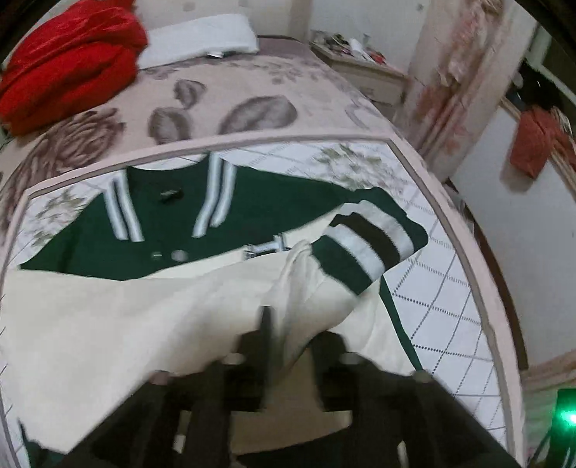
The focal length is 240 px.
> What's the spatial distance between pixel (x=397, y=64) and pixel (x=452, y=150)?
A) 2.73 m
B) 0.65 m
C) 1.33 m
D) 0.32 m
B
> What distance is pixel (x=295, y=104) from the camera at?
A) 0.88 m
B) 0.27 m
C) 0.49 m
C
> Can you tell if pixel (x=276, y=59) is closer to the camera than pixel (x=452, y=150)?
A) Yes
B) No
A
> Which one is more distant from the lens: pixel (x=397, y=64) or pixel (x=147, y=160)?
A) pixel (x=397, y=64)
B) pixel (x=147, y=160)
A
> How far away does pixel (x=434, y=167) sit from the point where this was shot?
A) 1.07 m
B) 1.49 m
C) 2.09 m
A
> Measure pixel (x=276, y=59) to pixel (x=295, y=104), straight line.
A) 0.10 m
B) 0.40 m
C) 0.16 m
D) 0.25 m
B
> Judging from the image, how far is pixel (x=147, y=160) from pixel (x=475, y=167)?
A) 1.39 m
B) 2.51 m
C) 4.53 m
A
> How far does the camera sit from pixel (x=475, y=167)?
A) 0.39 m
B) 0.61 m
C) 0.94 m
C
